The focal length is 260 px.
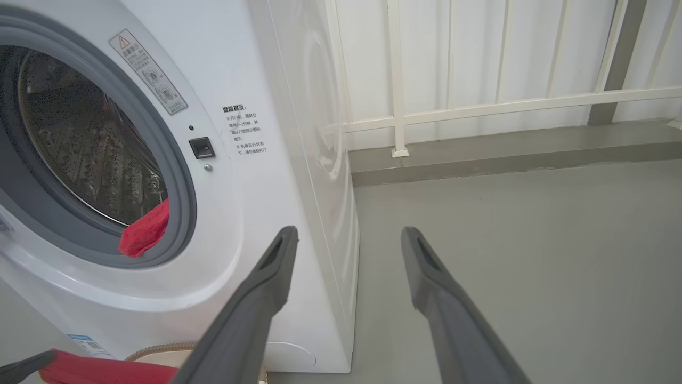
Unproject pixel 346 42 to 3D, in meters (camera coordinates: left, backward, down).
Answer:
(-0.027, -1.086, -0.711)

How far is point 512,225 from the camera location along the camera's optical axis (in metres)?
0.79

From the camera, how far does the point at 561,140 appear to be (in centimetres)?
107.7

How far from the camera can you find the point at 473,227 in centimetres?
81.7

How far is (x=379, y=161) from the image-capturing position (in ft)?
3.95

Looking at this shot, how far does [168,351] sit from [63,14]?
0.50 meters

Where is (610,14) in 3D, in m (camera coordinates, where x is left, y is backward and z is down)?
(-1.089, -0.964, -0.795)

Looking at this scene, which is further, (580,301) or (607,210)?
(607,210)

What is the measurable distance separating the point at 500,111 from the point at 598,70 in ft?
1.54

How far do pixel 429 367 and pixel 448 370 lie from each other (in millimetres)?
520

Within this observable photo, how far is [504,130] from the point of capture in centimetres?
123.9

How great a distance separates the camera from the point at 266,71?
0.729 ft

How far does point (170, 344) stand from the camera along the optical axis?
0.47 metres

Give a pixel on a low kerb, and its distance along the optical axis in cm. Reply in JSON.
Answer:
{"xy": [483, 156], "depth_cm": 107.7}

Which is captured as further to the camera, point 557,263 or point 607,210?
point 607,210

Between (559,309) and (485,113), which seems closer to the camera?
(559,309)

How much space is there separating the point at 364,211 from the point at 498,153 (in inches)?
24.22

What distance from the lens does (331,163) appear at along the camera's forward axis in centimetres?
47.5
